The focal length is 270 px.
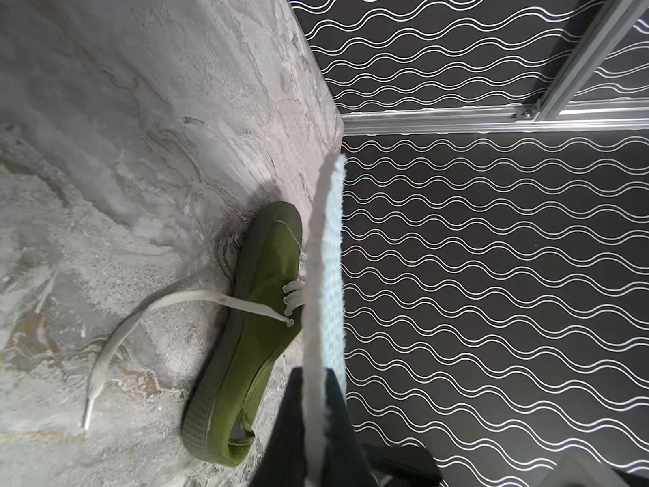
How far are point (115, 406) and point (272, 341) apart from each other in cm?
12.0

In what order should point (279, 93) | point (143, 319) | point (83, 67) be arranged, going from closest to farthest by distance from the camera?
point (83, 67) < point (143, 319) < point (279, 93)

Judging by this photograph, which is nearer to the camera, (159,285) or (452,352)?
(159,285)

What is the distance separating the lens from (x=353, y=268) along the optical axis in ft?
2.067

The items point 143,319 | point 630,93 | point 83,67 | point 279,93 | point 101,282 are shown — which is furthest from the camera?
point 630,93

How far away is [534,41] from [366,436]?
0.707m

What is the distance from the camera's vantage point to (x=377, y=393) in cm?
57.5

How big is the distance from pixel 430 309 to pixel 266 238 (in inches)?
16.09

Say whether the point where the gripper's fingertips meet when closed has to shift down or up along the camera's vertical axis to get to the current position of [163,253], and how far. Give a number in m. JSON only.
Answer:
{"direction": "up", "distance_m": 0.039}

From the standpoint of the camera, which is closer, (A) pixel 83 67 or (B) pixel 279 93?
(A) pixel 83 67

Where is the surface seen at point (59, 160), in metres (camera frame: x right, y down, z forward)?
(-0.146, -0.042, 0.143)

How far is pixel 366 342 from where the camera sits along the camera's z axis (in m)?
0.597

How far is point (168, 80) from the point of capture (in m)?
0.197

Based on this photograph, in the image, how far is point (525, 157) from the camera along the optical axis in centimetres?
55.5

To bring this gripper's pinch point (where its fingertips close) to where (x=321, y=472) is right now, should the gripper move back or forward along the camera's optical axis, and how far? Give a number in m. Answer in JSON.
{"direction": "back", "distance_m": 0.035}

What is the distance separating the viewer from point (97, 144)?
0.524 feet

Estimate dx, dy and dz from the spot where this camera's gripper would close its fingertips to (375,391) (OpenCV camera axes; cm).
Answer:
(10.6, 23.8, 48.0)

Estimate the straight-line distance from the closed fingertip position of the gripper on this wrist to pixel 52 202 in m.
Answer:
0.167

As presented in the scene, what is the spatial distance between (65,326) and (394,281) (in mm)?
534

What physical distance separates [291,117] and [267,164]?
0.088m

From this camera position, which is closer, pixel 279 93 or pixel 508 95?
pixel 279 93

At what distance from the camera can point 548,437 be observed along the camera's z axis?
47.9 cm

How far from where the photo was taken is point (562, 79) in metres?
0.430

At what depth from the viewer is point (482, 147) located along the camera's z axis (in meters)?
0.581

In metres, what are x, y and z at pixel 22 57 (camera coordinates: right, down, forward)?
(-0.148, -0.085, 0.124)

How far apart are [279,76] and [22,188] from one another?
0.938ft

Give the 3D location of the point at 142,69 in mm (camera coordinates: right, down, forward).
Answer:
(-125, -112, 178)
